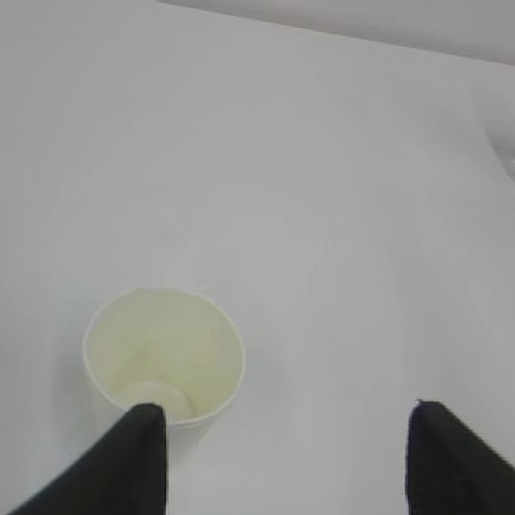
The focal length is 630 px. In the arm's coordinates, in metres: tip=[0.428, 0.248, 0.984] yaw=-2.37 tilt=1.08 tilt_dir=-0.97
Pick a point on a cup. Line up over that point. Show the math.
Cup: pixel (164, 355)
Going straight down, the gripper lands: below the image
Offset right in the image ≈ -0.010 m
Offset up in the image ≈ 0.135 m
Image right, in the arm's axes = (cos(yaw), sin(yaw)) = (cos(-2.37), sin(-2.37)) = (-0.717, -0.697)
Image up, in the arm's axes = (-sin(yaw), cos(yaw)) = (0.697, -0.717)
Move = offset right × image right + offset up × image up = -0.010 × (-0.717, -0.697) + 0.135 × (0.697, -0.717) = (0.101, -0.090) m
Target = tip + move = (0.428, 0.248) + (0.101, -0.090) = (0.529, 0.158) m
Distance to move = √(0.101² + (-0.090)²) = 0.135 m
Already lined up (within 0.02 m)? 0.135 ≥ 0.02, so no
